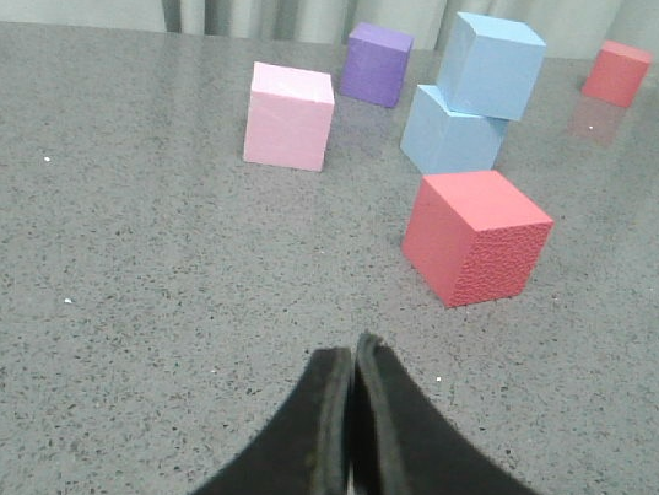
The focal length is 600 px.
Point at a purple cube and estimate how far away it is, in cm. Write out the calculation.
Position in the image: (377, 59)
Edges: (365, 100), (383, 28)
Apparent span = √((383 − 365)² + (100 − 28)²) = 74 px
Actual span ≈ 7.4 cm
Depth = focal length × actual span / apparent span = 600 × 7.4 / 74 = 60.0 cm
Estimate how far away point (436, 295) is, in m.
0.381
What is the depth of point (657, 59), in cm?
101.5
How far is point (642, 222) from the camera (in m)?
0.520
